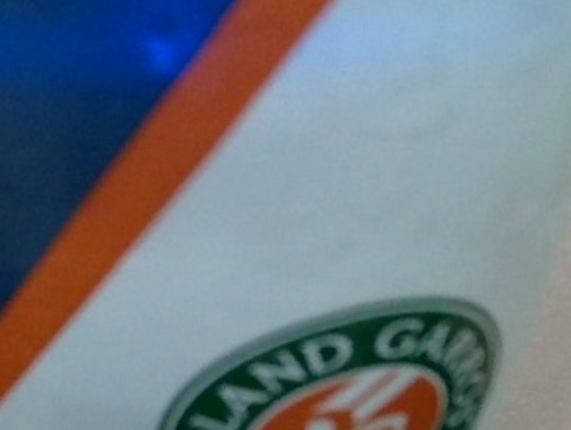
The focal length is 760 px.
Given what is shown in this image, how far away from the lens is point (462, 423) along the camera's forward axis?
0.279ft

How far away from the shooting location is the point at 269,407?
2.82 inches

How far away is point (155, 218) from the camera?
0.062 m

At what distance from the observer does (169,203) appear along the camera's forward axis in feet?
0.201

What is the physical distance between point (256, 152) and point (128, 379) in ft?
0.082

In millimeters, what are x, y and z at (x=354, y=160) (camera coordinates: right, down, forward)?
(6, -4, 62)

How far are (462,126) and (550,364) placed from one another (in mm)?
168

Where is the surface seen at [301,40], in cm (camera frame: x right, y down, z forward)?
(0.1, -1.3, 5.7)

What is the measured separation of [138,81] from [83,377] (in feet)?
0.095

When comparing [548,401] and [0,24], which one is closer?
[0,24]

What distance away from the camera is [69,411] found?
0.236 ft

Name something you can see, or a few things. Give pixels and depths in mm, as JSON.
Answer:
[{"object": "blue-and-white ball can", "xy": [218, 195], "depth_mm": 61}]

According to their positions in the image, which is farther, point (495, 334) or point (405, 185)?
point (495, 334)

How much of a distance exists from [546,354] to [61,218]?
186mm

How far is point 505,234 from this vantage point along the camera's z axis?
93 mm

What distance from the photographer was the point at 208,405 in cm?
7.1

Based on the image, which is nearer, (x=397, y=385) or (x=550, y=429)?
(x=397, y=385)

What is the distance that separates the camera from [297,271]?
0.215 ft
